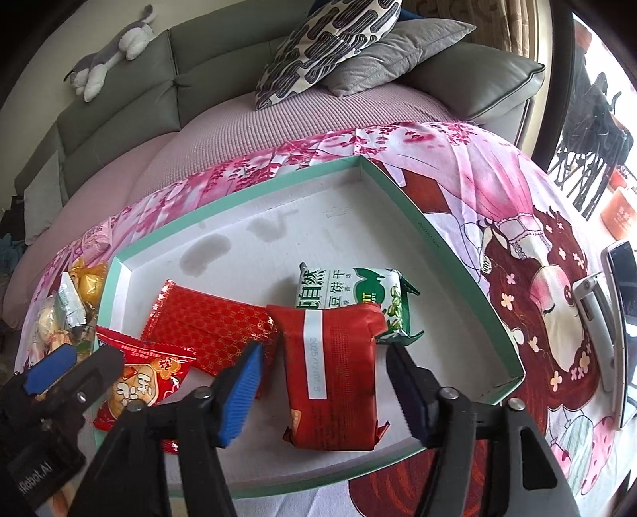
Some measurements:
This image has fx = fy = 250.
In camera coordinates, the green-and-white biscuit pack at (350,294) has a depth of 5.4 inches.
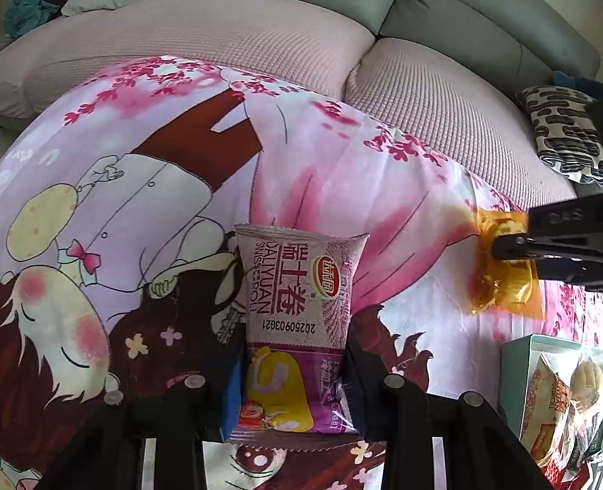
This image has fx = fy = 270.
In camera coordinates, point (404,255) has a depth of 7.1 inches.
